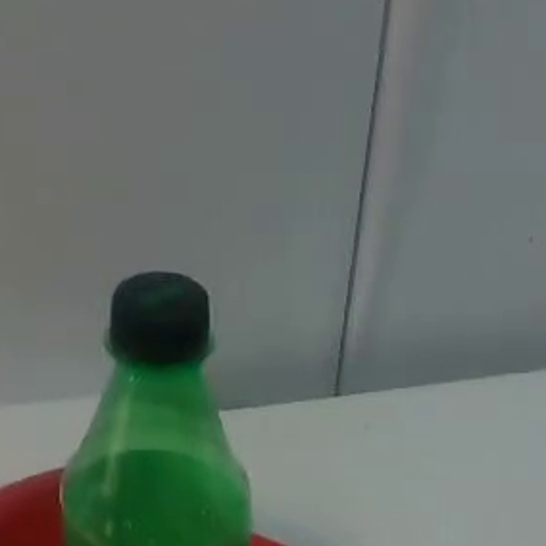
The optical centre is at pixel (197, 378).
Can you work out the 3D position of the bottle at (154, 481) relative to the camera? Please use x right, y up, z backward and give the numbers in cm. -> (-1.4, -3.2, -37.0)
